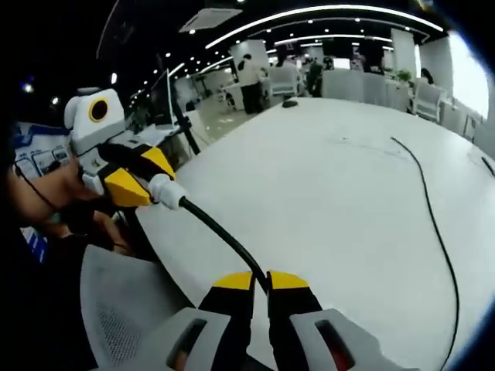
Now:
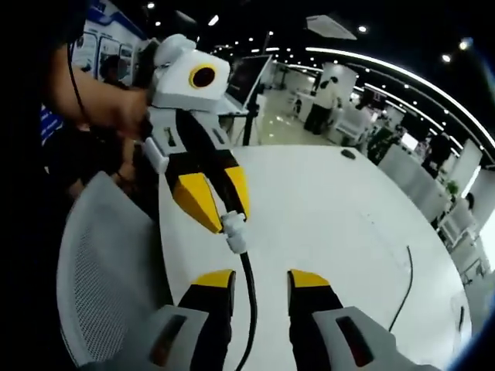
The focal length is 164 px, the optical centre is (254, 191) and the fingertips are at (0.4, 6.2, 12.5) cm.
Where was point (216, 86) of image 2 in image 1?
[113, 110]
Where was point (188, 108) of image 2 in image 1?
[104, 140]
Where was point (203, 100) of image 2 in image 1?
[110, 126]
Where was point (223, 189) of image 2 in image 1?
[142, 169]
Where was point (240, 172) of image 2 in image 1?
[155, 153]
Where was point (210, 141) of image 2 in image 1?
[126, 147]
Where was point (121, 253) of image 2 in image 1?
[137, 301]
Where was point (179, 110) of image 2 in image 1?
[98, 145]
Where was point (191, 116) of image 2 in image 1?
[109, 143]
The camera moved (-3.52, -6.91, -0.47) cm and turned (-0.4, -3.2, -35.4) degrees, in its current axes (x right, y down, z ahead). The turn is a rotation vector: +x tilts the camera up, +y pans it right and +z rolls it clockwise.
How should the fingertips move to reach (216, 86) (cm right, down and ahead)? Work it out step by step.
Same point in image 1: (113, 110)
Lens distortion: too large to triangulate
Depth ≈ 14.4 cm
Right of the camera ≈ -4.1 cm
Down from the camera ≈ -11.1 cm
From the fingertips = (right, down, depth) − fingertips = (-4.1, -11.1, 14.4) − (0.4, 6.2, 12.5) = (-4.5, -17.3, 1.9) cm
Between the fingers? no
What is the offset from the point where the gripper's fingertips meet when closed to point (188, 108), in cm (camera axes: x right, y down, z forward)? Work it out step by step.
Same point in image 1: (104, 140)
Lens distortion: too large to triangulate
Depth ≈ 15.1 cm
Right of the camera ≈ -7.2 cm
Down from the camera ≈ -9.1 cm
From the fingertips = (right, down, depth) − fingertips = (-7.2, -9.1, 15.1) − (0.4, 6.2, 12.5) = (-7.6, -15.3, 2.6) cm
Between the fingers? no
